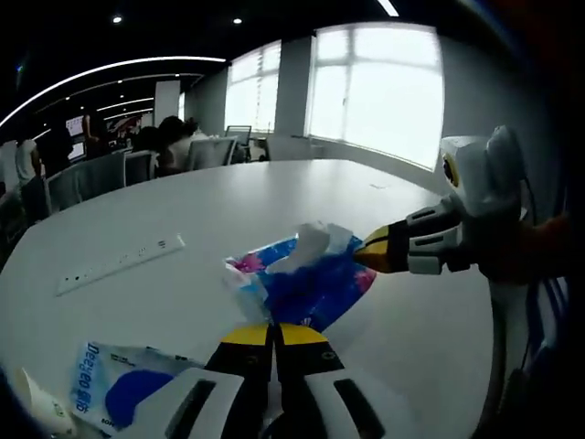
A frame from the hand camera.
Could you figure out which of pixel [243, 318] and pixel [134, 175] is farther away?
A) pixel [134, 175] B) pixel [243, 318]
A) pixel [134, 175]
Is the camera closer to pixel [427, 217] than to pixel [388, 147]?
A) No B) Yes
B) Yes
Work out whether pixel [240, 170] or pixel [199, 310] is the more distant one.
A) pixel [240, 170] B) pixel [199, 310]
A) pixel [240, 170]
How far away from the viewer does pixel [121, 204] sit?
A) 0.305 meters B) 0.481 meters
B) 0.481 meters
